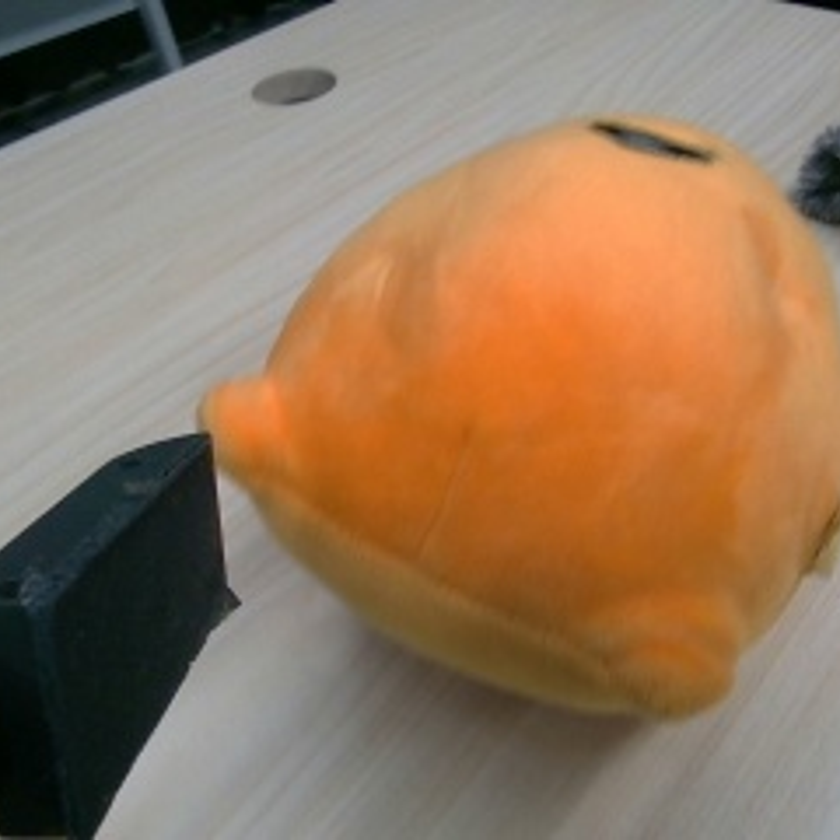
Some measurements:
Prompt: Find the distance between the plush at (554,397) and the camera. Roughly is fine. Spell it out.
Response: twelve centimetres

Prompt: how wide the plush at (554,397) is? Roughly is fine. Spell it out.
Response: eleven centimetres

